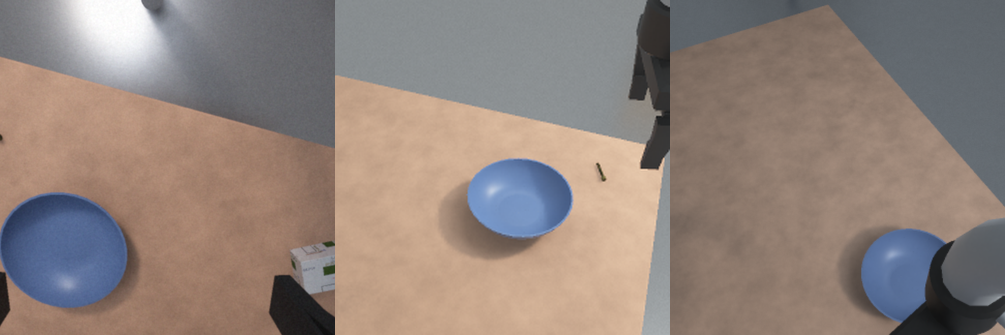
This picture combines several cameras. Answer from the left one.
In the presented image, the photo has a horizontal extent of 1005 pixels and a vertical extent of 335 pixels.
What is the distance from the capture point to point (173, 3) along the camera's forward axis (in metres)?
1.091

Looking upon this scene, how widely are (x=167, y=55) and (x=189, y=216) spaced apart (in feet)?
2.885

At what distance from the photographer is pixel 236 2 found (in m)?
1.105

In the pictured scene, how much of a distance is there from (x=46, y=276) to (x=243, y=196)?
0.312m

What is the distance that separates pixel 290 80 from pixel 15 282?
1178mm

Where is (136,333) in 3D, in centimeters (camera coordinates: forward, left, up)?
(46.3, 5.1, -27.3)

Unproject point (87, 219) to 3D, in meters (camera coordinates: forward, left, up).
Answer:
(0.406, 0.117, -0.076)

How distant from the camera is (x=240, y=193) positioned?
413mm

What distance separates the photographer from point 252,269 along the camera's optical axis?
0.444m

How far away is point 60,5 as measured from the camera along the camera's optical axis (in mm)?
1067

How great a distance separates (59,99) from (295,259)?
0.396 m

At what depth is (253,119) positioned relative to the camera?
121.4 cm

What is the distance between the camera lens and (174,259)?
1.421 feet

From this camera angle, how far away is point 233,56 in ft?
3.773

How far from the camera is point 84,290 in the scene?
0.410 meters

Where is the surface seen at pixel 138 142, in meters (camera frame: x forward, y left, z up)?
(0.387, 0.040, 0.034)
